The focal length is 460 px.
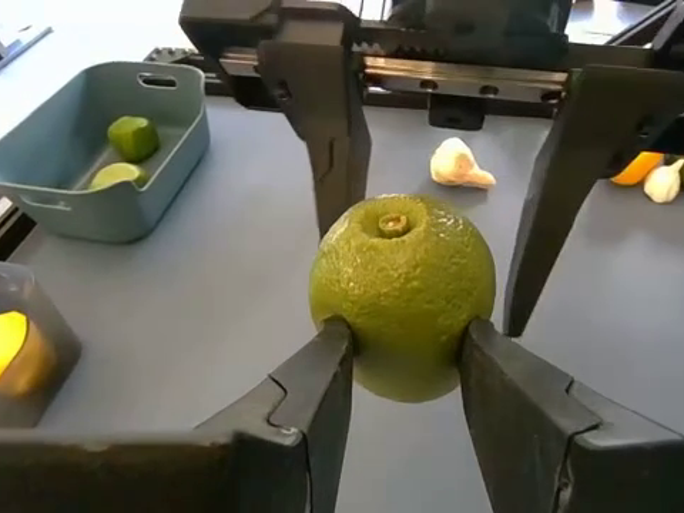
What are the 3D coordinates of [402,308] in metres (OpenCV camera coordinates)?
(0.013, 0.011, 0.097)

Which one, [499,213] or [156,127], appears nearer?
[499,213]

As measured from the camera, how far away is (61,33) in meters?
2.593

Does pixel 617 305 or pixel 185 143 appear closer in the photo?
pixel 617 305

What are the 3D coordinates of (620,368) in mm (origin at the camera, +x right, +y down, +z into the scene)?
(205, 82, 325)

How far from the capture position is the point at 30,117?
45.4 centimetres

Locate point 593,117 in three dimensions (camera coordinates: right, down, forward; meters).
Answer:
(0.071, -0.039, 0.127)

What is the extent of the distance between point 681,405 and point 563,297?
4.30 inches

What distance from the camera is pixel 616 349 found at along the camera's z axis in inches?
13.14

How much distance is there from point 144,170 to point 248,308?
0.737 feet

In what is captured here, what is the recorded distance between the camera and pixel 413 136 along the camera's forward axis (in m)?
0.517

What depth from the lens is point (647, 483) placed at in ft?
0.135

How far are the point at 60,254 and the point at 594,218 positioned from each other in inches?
19.80

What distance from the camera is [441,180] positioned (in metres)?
0.450

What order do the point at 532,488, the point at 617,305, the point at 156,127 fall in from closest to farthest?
the point at 532,488, the point at 617,305, the point at 156,127

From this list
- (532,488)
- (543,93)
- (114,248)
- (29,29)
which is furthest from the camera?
(29,29)

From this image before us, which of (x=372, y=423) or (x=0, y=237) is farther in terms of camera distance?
(x=0, y=237)

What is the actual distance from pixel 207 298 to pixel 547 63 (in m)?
0.331

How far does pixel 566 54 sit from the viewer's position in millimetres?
133

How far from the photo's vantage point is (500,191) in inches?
17.71

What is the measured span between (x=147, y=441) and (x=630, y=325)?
0.396m

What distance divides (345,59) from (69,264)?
0.401 meters

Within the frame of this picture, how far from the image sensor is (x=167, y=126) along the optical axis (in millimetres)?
540
